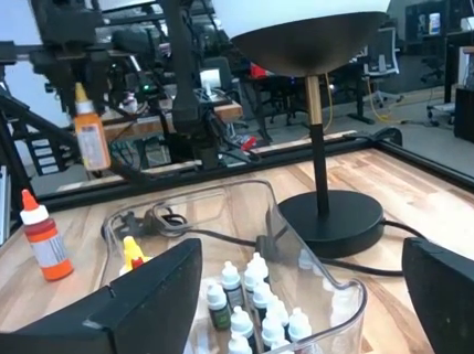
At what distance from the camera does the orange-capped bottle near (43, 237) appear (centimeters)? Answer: 44 centimetres
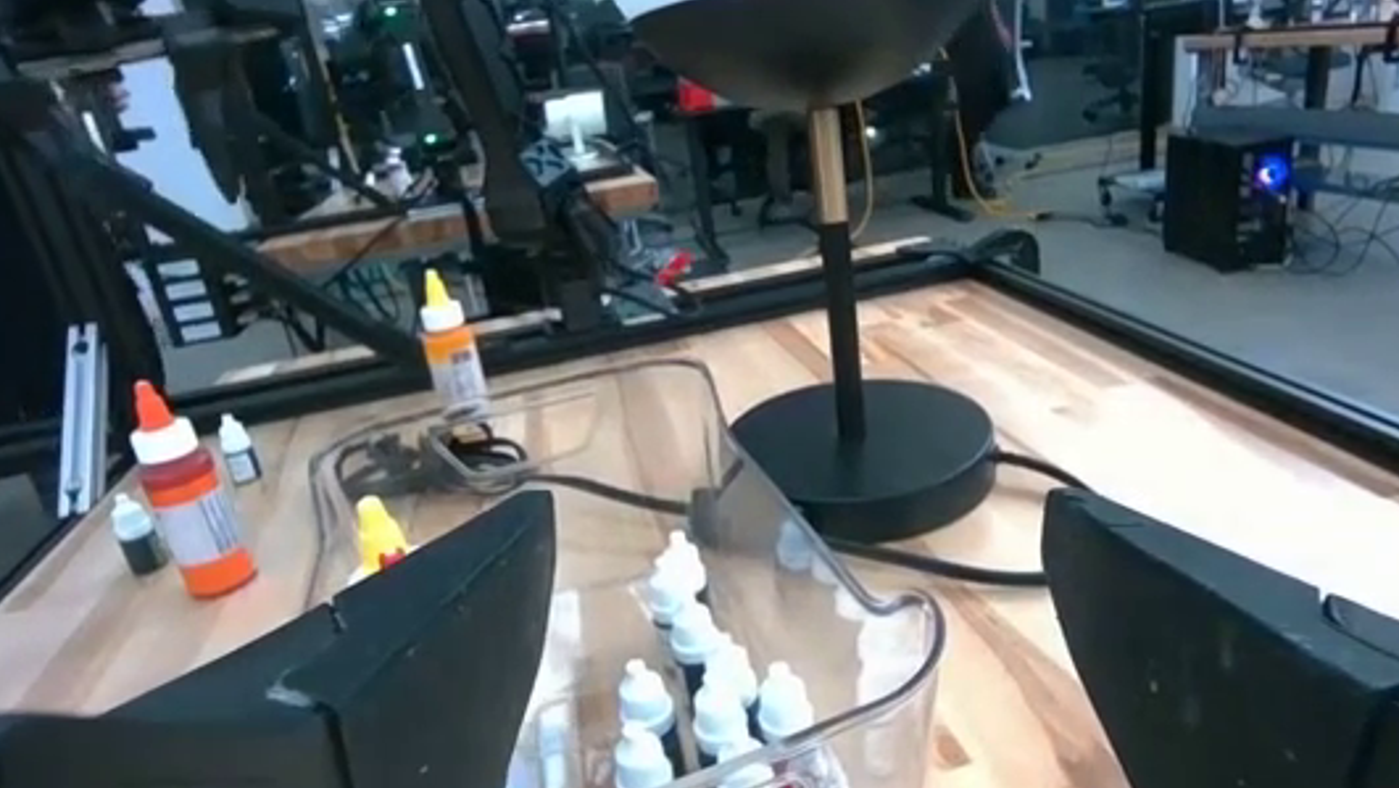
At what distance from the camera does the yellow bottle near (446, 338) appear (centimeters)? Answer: 60 centimetres
